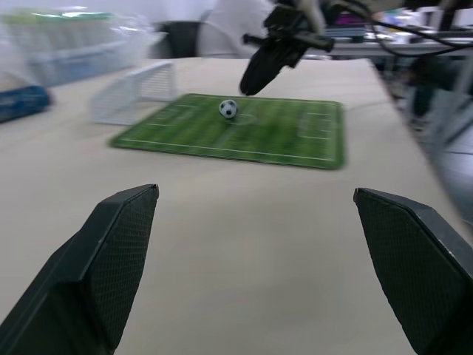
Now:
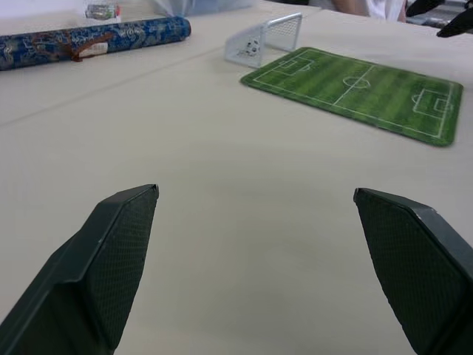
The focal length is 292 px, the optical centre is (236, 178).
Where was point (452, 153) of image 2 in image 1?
[347, 174]
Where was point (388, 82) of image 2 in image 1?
[272, 113]
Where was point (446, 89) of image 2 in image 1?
[327, 109]
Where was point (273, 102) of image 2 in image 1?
[146, 160]
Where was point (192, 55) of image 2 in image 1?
[54, 125]
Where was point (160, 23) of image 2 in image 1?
[5, 96]
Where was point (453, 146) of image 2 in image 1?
[347, 166]
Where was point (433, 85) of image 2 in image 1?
[315, 107]
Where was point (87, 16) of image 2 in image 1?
out of view
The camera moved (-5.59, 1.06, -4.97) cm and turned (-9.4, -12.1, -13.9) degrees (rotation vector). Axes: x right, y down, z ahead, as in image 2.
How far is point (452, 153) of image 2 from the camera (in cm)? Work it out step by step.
In image 1: (347, 174)
Lens distortion: too large to triangulate
Depth ≈ 25.7 cm
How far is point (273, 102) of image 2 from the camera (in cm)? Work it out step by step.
In image 1: (146, 160)
Lens distortion: small
With the camera's turn undone = (146, 160) rotated by (9.4, 12.1, 13.9) degrees = (221, 99)
Disparity in x = 221 − 273 = -52 px
Pixels from centre = 221 − 236 = -15 px
Depth = (focal length × move right − pixels from centre × move ahead) / disparity = (292 × (-5.59) − (-15) × (-4.97)) / (-52) = (-1632.28 − 74.55) / (-52) = -1706.83 / (-52) = 32.8 cm
